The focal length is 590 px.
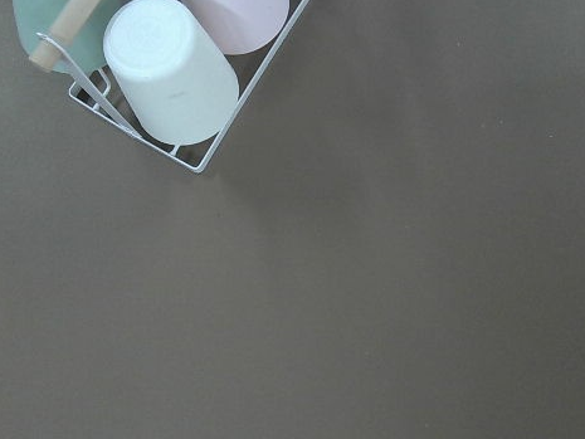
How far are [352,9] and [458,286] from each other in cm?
25.3

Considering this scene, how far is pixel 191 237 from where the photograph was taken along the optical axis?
482mm

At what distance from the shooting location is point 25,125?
49.8cm

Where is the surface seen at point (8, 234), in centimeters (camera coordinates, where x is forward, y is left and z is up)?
(48.4, 23.8, -1.3)

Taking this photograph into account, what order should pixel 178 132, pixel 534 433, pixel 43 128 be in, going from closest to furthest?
pixel 178 132 → pixel 534 433 → pixel 43 128

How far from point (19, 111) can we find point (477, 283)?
0.412m

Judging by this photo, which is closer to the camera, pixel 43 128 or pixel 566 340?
pixel 566 340

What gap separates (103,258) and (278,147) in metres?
0.172

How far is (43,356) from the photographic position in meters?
0.469

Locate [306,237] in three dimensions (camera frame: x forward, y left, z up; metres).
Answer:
(0.481, -0.011, -0.014)

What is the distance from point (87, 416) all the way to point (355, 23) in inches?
15.55

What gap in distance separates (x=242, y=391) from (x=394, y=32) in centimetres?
32.7

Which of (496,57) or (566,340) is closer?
(566,340)

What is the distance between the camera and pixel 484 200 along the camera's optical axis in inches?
19.02

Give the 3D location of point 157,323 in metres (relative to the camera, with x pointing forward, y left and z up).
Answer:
(0.472, 0.109, -0.084)

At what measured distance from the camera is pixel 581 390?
460 millimetres

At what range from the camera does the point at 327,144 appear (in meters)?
0.492

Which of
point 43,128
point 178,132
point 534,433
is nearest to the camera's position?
point 178,132

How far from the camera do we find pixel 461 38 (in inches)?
19.84

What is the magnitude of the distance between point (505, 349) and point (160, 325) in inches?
10.74

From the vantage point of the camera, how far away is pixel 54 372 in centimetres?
46.7

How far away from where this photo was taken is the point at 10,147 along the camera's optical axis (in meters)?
0.495

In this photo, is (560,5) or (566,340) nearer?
(566,340)
